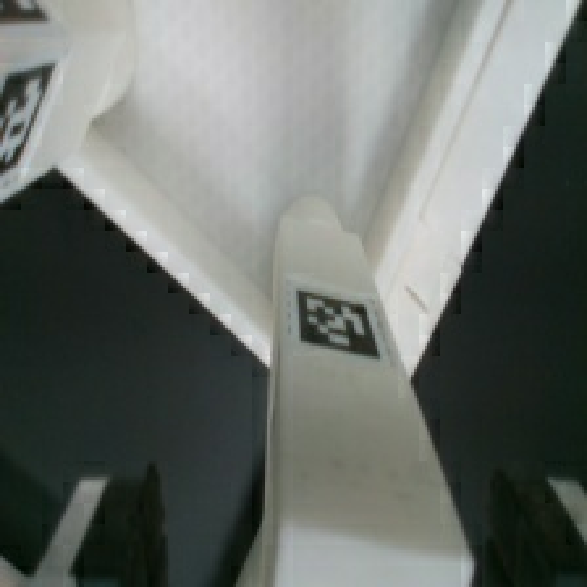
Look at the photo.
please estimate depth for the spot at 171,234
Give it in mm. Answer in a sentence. Along the camera's viewing axis, the spot at 171,234 is 163 mm out.
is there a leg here Yes.
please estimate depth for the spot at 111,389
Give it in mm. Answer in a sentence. Seen from the camera, the spot at 111,389 lies at a depth of 200 mm.
